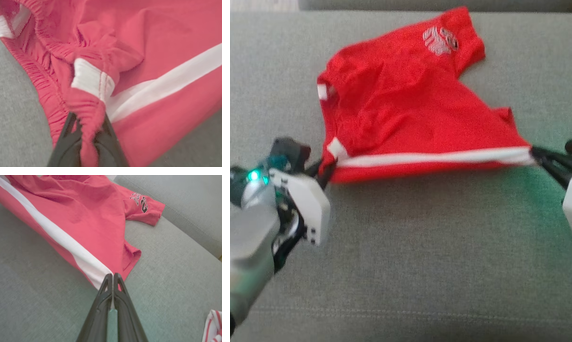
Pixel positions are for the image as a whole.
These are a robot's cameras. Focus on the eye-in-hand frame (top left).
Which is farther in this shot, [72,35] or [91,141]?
[72,35]

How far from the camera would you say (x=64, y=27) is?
17.7 centimetres

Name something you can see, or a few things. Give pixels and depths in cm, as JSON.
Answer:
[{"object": "gathered elastic waistband", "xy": [38, 17], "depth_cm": 15.7}]

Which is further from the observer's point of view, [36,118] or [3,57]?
[3,57]

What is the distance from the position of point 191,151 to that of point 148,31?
0.352ft

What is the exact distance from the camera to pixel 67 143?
72 mm

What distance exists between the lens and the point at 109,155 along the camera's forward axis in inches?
2.77

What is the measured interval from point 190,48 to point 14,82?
15.6 cm

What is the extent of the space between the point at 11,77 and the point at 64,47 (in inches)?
2.34

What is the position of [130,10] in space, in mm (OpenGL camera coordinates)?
(19, 71, -198)

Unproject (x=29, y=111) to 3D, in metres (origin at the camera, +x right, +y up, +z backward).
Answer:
(-0.067, -0.023, -0.154)

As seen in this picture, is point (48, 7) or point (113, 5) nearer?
point (48, 7)

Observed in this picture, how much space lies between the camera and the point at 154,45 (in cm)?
17.8

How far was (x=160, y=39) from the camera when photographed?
18.3cm

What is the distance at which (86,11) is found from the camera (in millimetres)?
179

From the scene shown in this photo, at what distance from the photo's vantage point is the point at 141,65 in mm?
164

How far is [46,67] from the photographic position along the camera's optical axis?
0.157 meters
